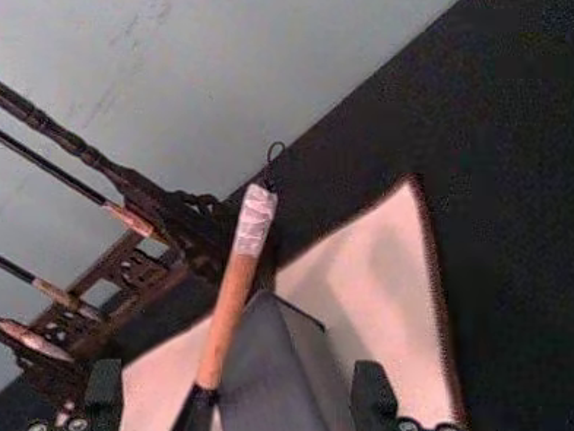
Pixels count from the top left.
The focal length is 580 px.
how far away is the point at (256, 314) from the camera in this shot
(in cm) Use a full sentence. From where the picture was taken, the point at (256, 314) is about 33.3 centimetres away.
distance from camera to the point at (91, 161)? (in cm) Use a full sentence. The z-distance from the camera to the point at (91, 161) is 36.0 centimetres.
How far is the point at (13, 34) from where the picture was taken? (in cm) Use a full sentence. The camera's distance to the point at (13, 34) comes out to 47.6 centimetres.
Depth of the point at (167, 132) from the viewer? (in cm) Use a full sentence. The range from the camera to the point at (167, 132) is 54.9 centimetres.
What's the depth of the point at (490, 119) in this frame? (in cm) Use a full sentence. The point at (490, 119) lies at roughly 34.6 centimetres from the camera.
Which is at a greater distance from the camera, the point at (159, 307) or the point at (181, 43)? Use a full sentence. Of the pair the point at (159, 307) and the point at (181, 43), the one farther out is the point at (159, 307).
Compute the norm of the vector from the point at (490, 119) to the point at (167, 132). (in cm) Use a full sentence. The vector from the point at (490, 119) to the point at (167, 132) has a length of 31.0 centimetres.
